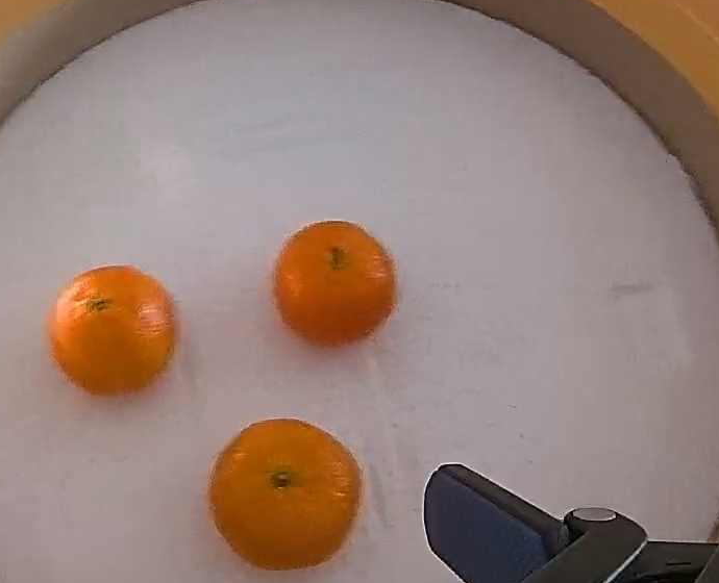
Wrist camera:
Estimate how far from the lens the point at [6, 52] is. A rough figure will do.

~12 inches

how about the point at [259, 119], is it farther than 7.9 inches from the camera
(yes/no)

yes

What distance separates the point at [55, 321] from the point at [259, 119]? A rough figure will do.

~5 inches

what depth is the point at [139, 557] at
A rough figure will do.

~10 inches

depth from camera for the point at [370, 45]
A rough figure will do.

~15 inches

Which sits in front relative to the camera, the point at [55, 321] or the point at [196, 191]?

the point at [55, 321]

